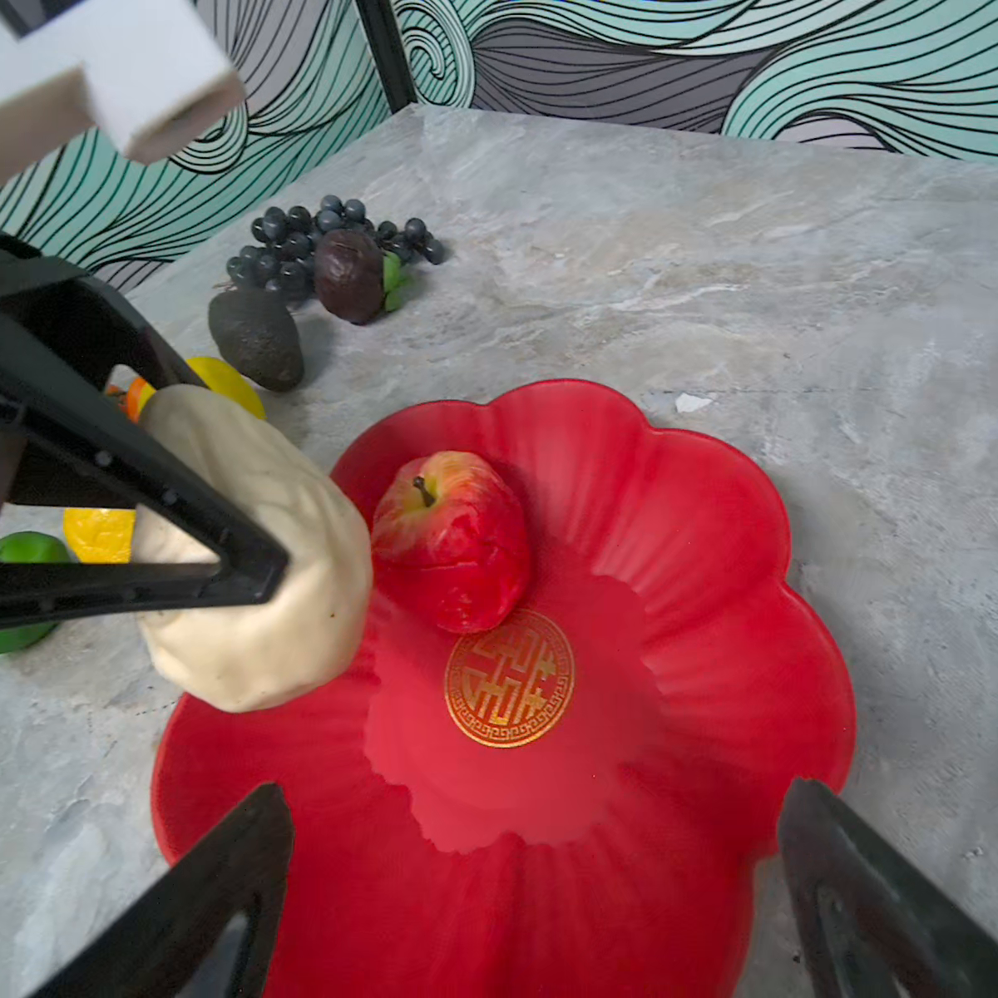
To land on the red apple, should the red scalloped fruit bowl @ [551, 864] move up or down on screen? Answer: up
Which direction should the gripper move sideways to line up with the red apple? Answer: left
